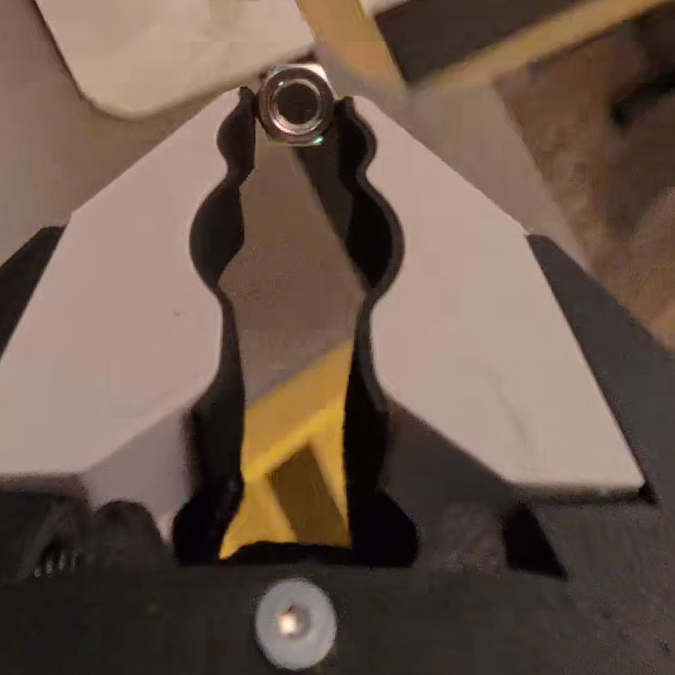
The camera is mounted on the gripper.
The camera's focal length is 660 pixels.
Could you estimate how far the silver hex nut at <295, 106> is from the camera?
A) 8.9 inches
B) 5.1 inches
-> B
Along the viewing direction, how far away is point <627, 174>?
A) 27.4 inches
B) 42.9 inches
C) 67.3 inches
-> C
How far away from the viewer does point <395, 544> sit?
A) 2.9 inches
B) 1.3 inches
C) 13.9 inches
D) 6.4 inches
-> C
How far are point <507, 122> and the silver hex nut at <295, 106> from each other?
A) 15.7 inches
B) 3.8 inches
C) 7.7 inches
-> A
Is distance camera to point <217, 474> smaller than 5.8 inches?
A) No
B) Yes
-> B
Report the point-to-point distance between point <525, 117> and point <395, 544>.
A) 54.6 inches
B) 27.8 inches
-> A
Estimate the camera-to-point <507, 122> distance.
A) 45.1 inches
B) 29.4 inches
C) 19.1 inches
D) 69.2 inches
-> C
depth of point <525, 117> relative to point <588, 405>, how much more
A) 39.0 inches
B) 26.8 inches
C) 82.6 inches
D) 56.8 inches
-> D
